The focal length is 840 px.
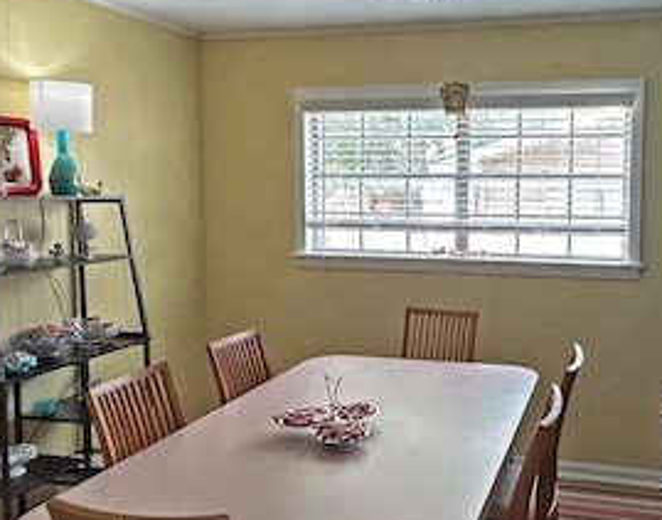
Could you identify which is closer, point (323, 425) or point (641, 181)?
point (323, 425)

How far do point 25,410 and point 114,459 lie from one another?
119 cm

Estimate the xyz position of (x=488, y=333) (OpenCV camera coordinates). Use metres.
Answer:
(0.83, 0.39, 4.33)

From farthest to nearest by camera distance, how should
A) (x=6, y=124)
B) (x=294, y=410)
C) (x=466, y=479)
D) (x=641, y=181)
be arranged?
(x=641, y=181)
(x=6, y=124)
(x=294, y=410)
(x=466, y=479)

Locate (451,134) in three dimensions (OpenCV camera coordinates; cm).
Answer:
(64, -65, 439)

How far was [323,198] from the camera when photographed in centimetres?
469

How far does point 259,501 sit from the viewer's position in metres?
1.98

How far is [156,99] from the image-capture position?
172 inches

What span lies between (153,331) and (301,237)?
95 cm

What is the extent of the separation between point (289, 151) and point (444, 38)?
1036 millimetres

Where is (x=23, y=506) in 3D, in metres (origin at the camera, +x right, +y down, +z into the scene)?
(-1.24, 1.00, 3.41)

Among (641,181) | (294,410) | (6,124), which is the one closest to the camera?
(294,410)

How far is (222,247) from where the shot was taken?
4.84 metres

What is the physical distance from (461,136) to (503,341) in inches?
42.7

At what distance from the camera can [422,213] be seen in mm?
4505

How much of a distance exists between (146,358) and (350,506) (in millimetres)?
2050

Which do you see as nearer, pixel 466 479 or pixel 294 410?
pixel 466 479

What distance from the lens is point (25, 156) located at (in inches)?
134

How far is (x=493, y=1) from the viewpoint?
12.4 feet

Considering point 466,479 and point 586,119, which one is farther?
point 586,119

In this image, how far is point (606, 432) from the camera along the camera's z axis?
4.15 metres

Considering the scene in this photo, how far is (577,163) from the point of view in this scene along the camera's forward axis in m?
4.18

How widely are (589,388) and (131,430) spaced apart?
2.50 metres
